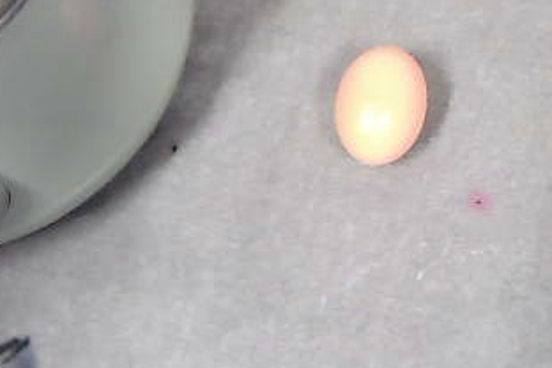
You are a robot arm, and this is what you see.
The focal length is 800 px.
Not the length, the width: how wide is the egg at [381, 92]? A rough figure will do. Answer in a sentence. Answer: To grasp the egg at [381, 92], the gripper must open about 4 centimetres.
